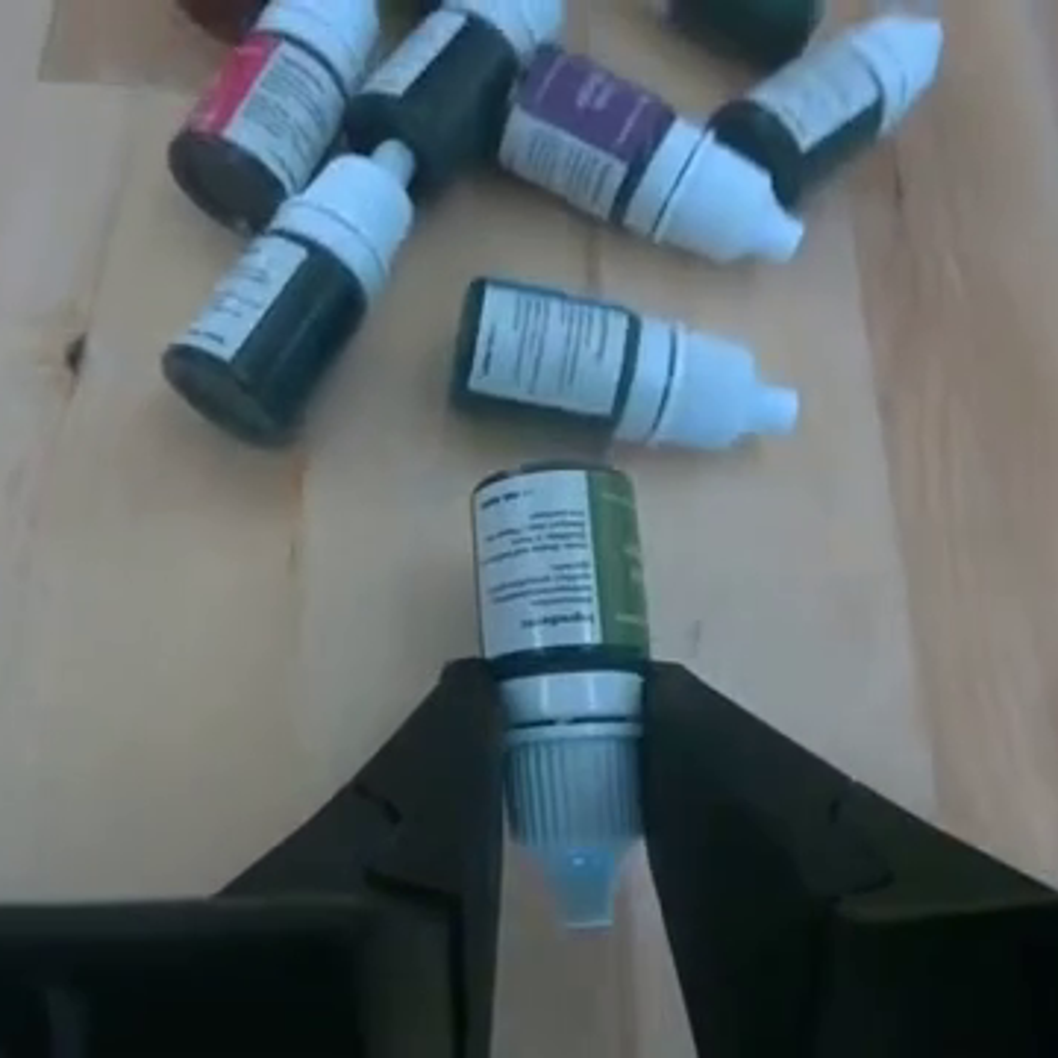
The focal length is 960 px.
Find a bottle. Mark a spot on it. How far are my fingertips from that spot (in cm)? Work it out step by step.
Where the fingertips would meet: pixel (568, 697), depth ~ 10.9 cm
Bottle: pixel (248, 362), depth ~ 11.9 cm
Ahead = object depth - fingertip depth = 11.9 - 10.9 = 1.0 cm
Right of the fingertips ~ -3.9 cm
Down from the fingertips ~ -4.0 cm
Total distance = sqrt(ahead**2 + right**2 + down**2) = sqrt(1.0**2 + (-3.9)**2 + (-4.0)**2) = 5.7 cm
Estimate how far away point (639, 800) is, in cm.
9.8
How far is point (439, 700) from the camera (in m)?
0.095
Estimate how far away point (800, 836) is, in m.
0.066
